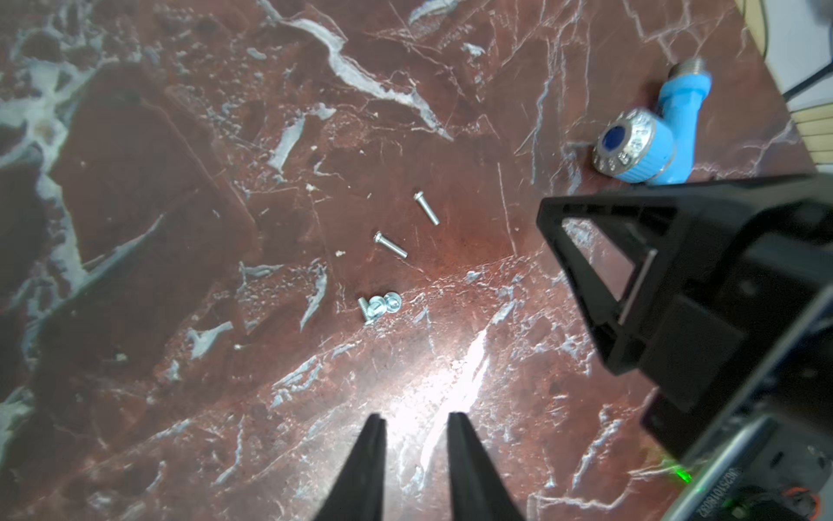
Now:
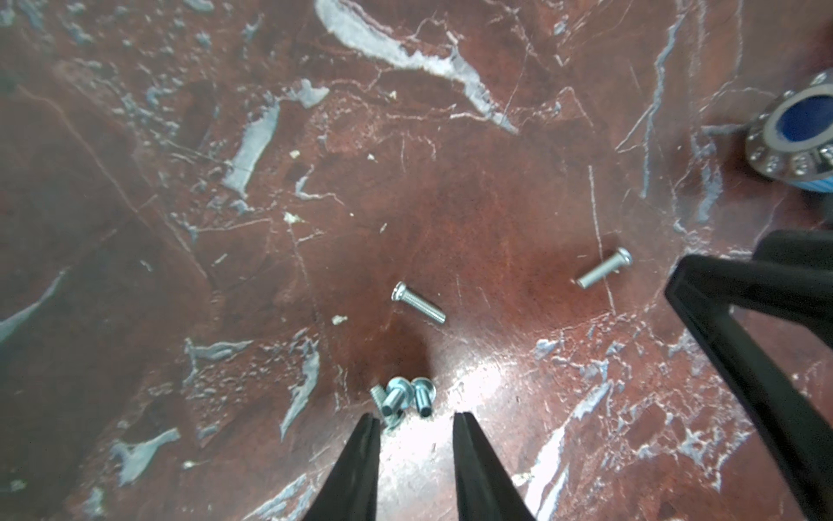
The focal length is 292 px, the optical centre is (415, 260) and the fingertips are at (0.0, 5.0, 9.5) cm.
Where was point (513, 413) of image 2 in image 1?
[452, 319]
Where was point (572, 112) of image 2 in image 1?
[487, 130]
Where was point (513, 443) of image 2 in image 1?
[452, 340]
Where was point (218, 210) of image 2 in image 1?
[264, 180]
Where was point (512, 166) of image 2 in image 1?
[450, 161]
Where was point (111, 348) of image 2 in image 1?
[190, 267]
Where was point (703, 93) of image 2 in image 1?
[566, 122]
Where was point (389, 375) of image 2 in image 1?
[372, 291]
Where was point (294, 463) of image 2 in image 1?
[308, 348]
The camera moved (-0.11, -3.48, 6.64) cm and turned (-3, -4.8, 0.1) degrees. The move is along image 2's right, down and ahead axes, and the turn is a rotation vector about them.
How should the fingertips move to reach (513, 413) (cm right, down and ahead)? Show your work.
In image 1: (452, 319)
Lens distortion: small
Corrected for the turn = (452, 319) rotated by (3, 4.8, -0.1) degrees = (477, 304)
Parallax in y = 304 - 413 = -109 px
Pixels from centre = 304 - 260 = 44 px
Depth = (focal length * move down - pixels from centre * move ahead) / parallax = (292 * (-3.48) - 44 * 6.64) / (-109) = (-1016.16 - 292.16) / (-109) = -1308.32 / (-109) = 12.0 cm
Right of the camera ~ 4.0 cm
Down from the camera ~ 5.9 cm
Offset = (right, down, depth) - fingertips = (4.0, 5.9, 12.0) - (0.0, 5.0, 9.5) = (4.0, 0.9, 2.5) cm
Would the fingertips close on that exact spot? no
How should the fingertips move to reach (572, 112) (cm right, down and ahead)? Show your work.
In image 1: (487, 130)
Lens distortion: small
Corrected for the turn = (487, 130) rotated by (3, 4.8, -0.1) degrees = (516, 107)
Parallax in x = 516 - 572 = -56 px
Pixels from centre = 516 - 415 = 101 px
Depth = (focal length * move right - pixels from centre * move ahead) / parallax = (292 * (-0.11) - 101 * 6.64) / (-56) = (-32.12 - 670.64) / (-56) = -702.76 / (-56) = 12.5 cm
Right of the camera ~ 6.7 cm
Down from the camera ~ -6.0 cm
Offset = (right, down, depth) - fingertips = (6.7, -6.0, 12.5) - (0.0, 5.0, 9.5) = (6.7, -11.0, 3.0) cm
Would the fingertips close on that exact spot? no
